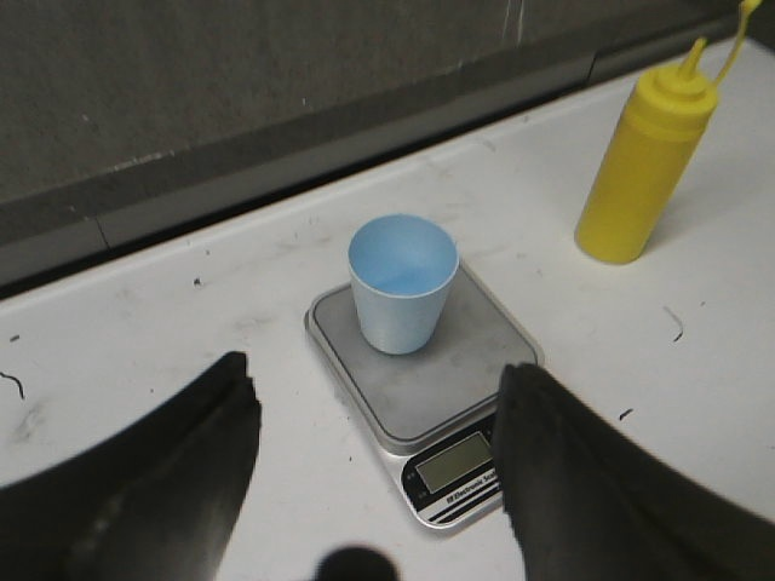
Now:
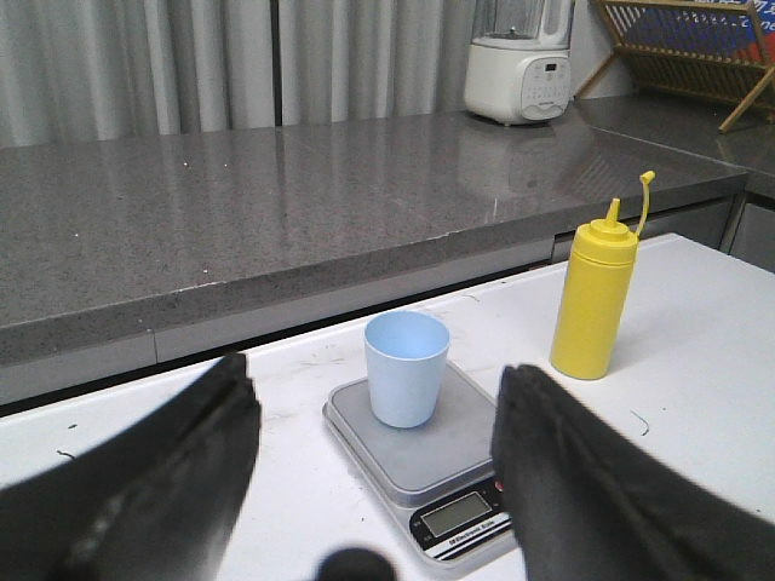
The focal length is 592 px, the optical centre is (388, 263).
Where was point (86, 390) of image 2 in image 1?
[24, 287]
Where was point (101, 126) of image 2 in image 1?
out of view
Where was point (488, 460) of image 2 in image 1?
[493, 399]
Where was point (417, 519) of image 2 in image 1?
[411, 470]
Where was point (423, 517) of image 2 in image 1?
[417, 467]
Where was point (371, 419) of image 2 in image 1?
[359, 340]
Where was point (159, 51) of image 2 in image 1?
out of view
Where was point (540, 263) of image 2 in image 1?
[574, 86]
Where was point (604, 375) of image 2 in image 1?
[638, 257]
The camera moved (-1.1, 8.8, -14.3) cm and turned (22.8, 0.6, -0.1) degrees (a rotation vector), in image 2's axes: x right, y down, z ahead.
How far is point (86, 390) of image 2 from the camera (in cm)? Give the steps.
Match in image 1: (24, 287)
Lens distortion: small
With the camera's turn undone = (24, 287) rotated by (-22.8, -0.6, 0.1) degrees = (-23, 541)
Parallax in y = 541 - 390 = 151 px
Pixels from centre = 541 - 263 = 278 px
Depth = (focal length × move down - pixels from centre × move ahead) / parallax = (592 × 8.8 - 278 × (-14.3)) / 151 = (5209.6 - (-3975.4)) / 151 = 9185 / 151 = 60.8 cm
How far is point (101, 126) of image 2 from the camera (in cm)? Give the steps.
Match in image 1: out of view, so can't triangulate
Estimated depth ≈ 110.0 cm
